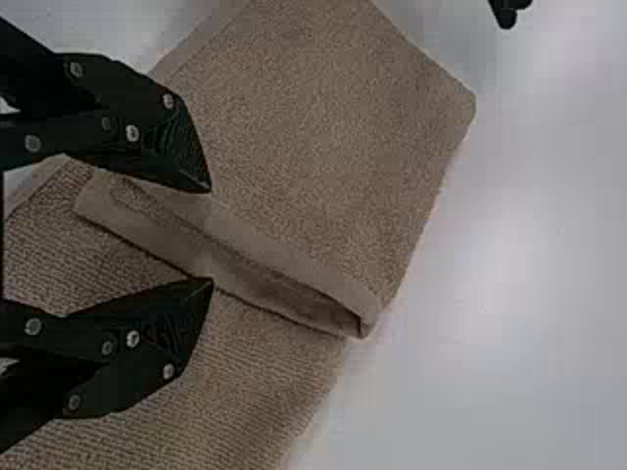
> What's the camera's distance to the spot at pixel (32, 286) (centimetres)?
around 18.4 centimetres
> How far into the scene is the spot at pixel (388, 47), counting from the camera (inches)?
around 11.5 inches
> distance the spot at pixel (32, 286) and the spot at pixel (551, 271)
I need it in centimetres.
around 32.0 centimetres
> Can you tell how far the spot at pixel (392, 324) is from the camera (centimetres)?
around 24.9 centimetres
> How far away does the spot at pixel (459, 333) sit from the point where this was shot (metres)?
around 0.264 metres
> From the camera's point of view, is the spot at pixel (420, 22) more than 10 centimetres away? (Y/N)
Y
